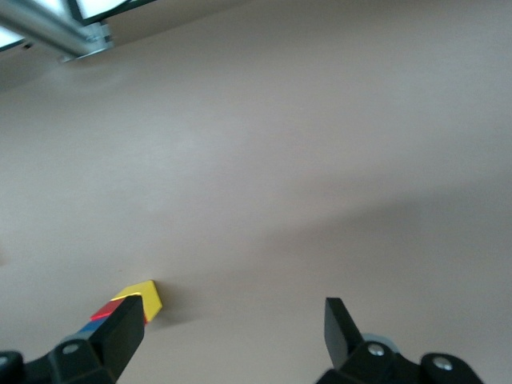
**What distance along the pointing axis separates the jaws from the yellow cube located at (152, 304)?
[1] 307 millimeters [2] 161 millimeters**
1

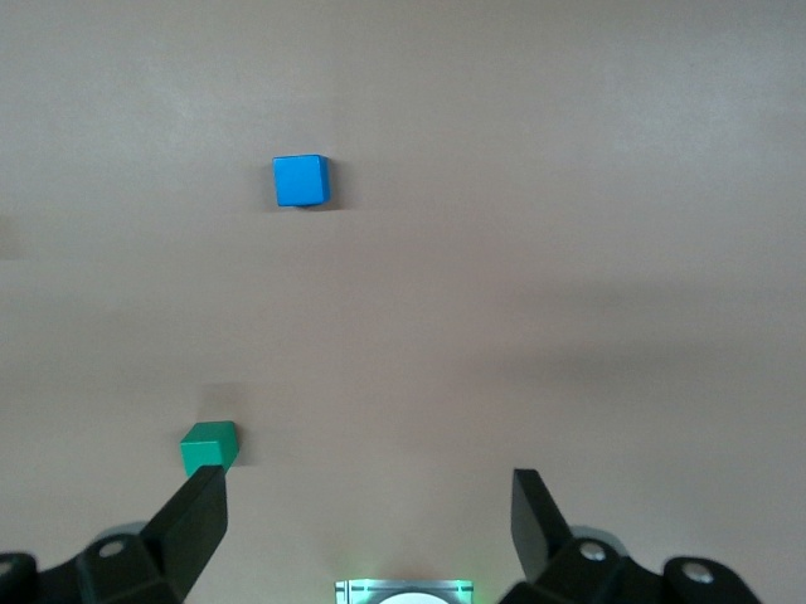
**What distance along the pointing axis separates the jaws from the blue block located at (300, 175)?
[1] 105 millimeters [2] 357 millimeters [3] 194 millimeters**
2

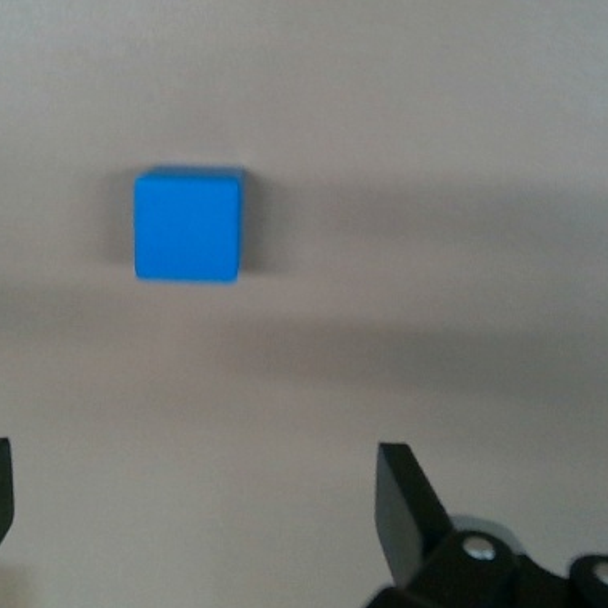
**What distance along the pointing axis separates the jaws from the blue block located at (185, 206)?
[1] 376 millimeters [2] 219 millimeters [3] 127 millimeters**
3

